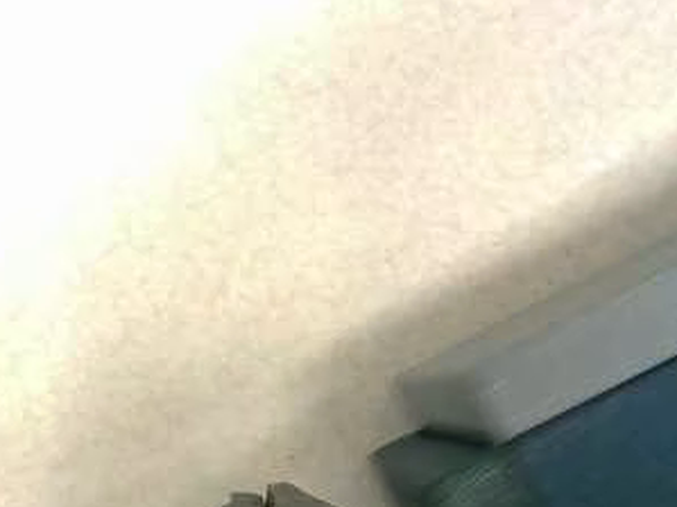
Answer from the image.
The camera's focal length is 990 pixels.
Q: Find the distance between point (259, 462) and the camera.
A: ~21.0 centimeters.
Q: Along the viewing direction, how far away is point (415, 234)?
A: ~22.0 centimeters.
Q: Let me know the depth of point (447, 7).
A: ~22.7 centimeters.
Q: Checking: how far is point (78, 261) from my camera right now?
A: ~21.3 centimeters.
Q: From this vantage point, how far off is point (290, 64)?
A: ~22.3 centimeters.
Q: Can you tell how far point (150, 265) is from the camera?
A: ~21.4 centimeters.
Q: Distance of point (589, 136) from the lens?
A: ~22.6 centimeters.
